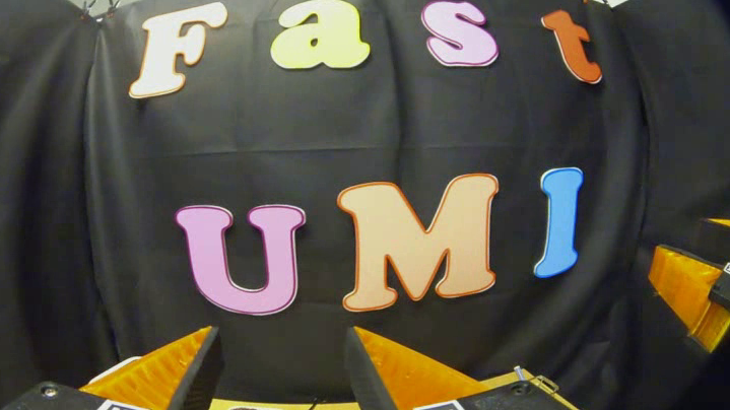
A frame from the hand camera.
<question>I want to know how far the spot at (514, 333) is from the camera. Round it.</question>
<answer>69 centimetres</answer>
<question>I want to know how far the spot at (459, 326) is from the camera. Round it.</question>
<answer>70 centimetres</answer>
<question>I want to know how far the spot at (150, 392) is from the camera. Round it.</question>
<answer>7 centimetres</answer>
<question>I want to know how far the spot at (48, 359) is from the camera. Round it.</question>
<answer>38 centimetres</answer>
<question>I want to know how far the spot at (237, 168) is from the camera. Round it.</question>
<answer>66 centimetres</answer>
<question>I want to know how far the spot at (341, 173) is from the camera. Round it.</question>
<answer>67 centimetres</answer>
